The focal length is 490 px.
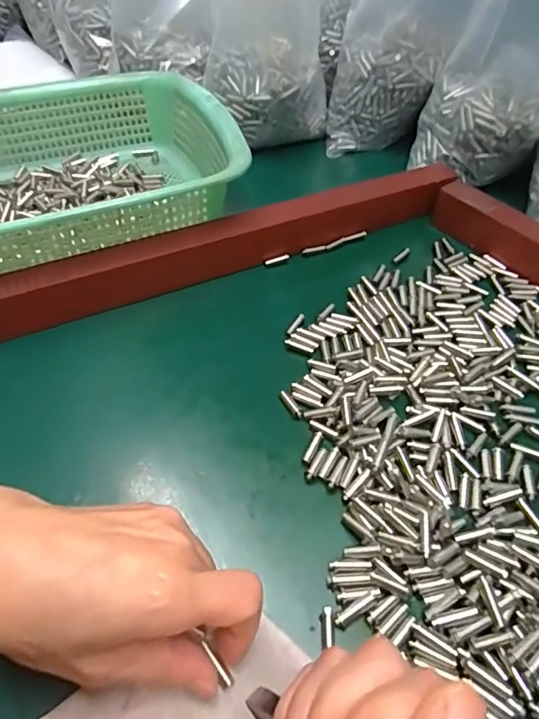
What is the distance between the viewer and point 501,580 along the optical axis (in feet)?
0.811

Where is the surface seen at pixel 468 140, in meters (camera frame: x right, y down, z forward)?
(0.182, -0.200, 0.429)

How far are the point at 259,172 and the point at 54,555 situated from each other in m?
0.437

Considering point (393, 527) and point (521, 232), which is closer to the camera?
point (393, 527)

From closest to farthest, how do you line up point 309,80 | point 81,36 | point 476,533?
point 476,533, point 309,80, point 81,36

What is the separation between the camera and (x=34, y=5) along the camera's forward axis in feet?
2.089

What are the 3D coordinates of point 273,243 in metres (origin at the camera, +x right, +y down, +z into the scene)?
(0.004, -0.095, 0.393)

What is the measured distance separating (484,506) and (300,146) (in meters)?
0.417

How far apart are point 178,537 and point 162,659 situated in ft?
0.152

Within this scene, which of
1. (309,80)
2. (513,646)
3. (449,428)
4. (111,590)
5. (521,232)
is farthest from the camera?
(309,80)

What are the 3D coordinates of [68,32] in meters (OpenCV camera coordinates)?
(-0.248, -0.404, 0.581)

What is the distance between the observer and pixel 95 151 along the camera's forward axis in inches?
19.30

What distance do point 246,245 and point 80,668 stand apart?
281 mm

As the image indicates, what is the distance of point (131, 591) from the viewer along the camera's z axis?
0.630 ft

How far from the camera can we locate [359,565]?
0.254m

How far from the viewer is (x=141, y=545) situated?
0.205 metres

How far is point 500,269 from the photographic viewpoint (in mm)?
393

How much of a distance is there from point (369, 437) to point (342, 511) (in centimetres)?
4.6

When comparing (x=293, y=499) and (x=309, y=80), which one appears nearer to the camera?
(x=293, y=499)

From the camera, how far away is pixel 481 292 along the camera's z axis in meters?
0.378

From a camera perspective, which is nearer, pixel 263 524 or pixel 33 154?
pixel 263 524

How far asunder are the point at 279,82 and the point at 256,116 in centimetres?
4.0

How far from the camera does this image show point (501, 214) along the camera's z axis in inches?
15.38
